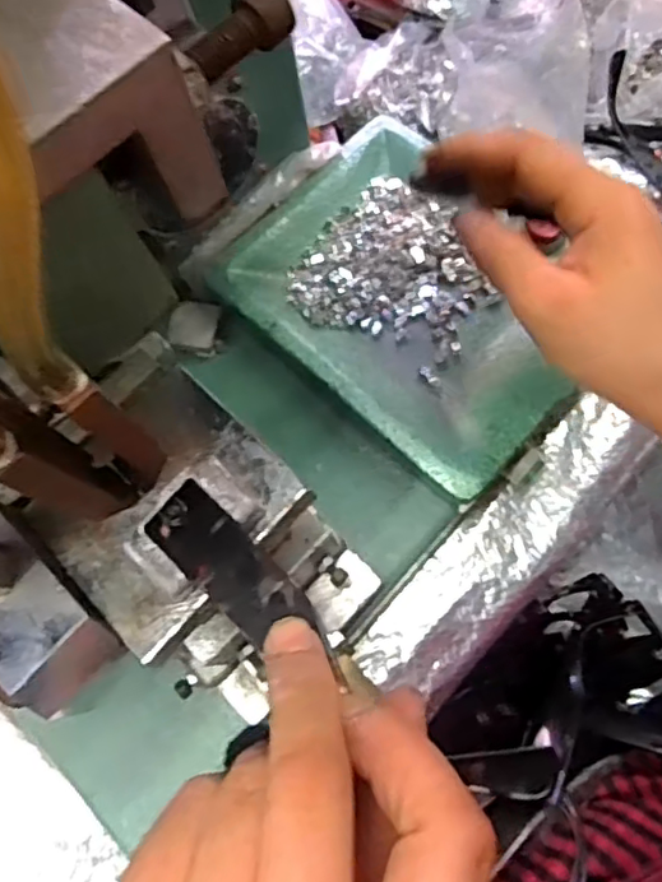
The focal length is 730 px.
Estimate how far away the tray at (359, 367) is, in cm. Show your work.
Endpoints: (290, 195), (540, 430)
Actual size: about 19.2 cm
Apparent size = sqrt((540 - 290)^2 + (430 - 195)^2) = 343 px
Depth = focal length * actual size / apparent size = 730 * 19.2 / 343 = 40.9 cm
